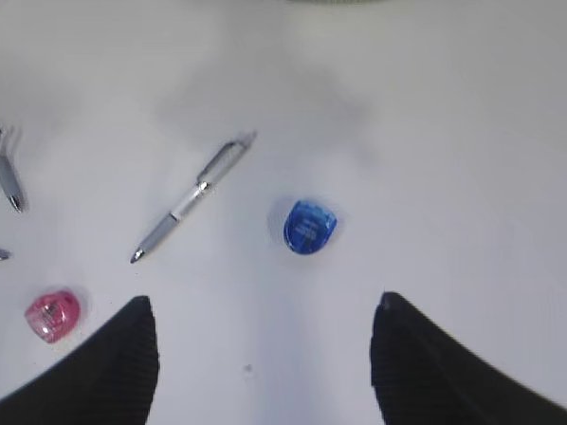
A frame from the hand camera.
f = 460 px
Prompt: Looking from the bottom of the picture upward, is the blue sharpener at <307, 226> seen earlier than the pink sharpener at <53, 315>?
Response: No

Prompt: Which of the pink sharpener at <53, 315> or the blue sharpener at <307, 226> does not have the other one to its left, from the camera's view?
Response: The pink sharpener

Prompt: If the robot grabbed the pink sharpener at <53, 315> when it meant to grab the blue sharpener at <307, 226>, did it err to the right or left?
Response: Left

